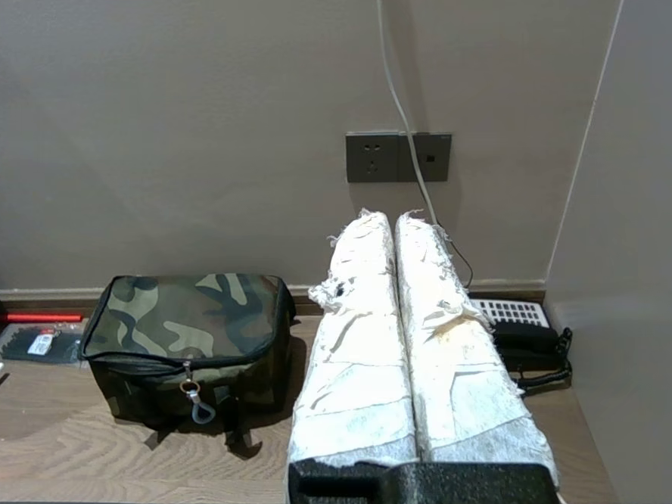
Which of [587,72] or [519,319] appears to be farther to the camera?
[519,319]

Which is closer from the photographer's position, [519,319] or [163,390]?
[163,390]

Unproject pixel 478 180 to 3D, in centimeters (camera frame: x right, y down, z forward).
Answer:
(25.6, -12.8, 87.3)

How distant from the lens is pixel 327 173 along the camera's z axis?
873mm

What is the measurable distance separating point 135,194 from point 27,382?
44.0 cm

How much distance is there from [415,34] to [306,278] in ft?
1.673

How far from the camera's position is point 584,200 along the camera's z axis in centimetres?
82.3

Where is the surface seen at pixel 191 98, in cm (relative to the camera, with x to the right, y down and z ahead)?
(-23.2, -24.6, 79.8)

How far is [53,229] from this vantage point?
3.162ft

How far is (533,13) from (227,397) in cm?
75.4

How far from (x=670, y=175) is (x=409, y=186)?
405 millimetres

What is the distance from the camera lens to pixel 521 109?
79.2 centimetres

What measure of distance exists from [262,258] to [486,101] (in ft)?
1.676

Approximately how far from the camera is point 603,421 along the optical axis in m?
0.765

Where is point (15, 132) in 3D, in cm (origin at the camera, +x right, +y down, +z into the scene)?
(-54.2, -20.3, 84.2)

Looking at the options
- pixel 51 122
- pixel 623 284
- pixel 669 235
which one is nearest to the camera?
pixel 669 235

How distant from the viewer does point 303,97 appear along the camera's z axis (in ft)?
2.592

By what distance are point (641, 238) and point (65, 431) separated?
0.987 meters

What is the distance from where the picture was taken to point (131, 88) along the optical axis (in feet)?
2.597

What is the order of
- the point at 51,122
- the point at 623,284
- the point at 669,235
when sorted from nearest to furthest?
the point at 669,235 → the point at 623,284 → the point at 51,122

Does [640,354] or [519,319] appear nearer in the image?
[640,354]

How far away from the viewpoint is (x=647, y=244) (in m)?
0.642

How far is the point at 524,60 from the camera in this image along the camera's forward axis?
2.449 ft
